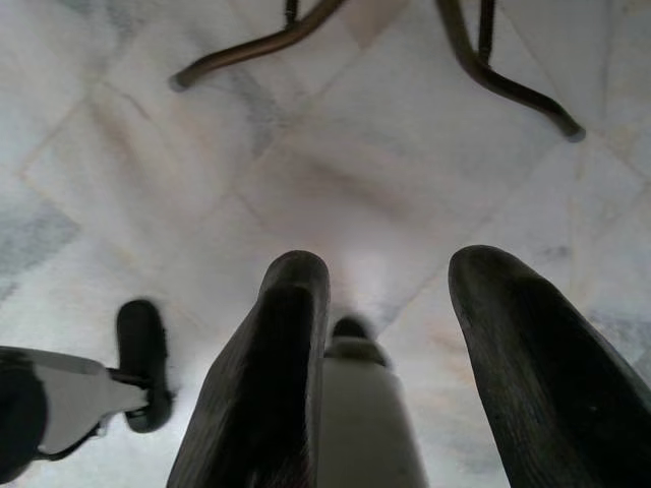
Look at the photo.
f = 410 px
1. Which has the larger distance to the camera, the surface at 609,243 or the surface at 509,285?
The surface at 609,243.
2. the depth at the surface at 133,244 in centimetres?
63.1 centimeters.
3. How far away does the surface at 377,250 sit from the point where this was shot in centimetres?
62.6 centimeters.
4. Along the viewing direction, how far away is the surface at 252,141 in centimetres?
63.3 centimeters.
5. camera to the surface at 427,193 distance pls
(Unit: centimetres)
62.6 centimeters.
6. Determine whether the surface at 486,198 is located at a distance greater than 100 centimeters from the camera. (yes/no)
No.
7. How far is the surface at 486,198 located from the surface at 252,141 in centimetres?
36.8 centimeters.
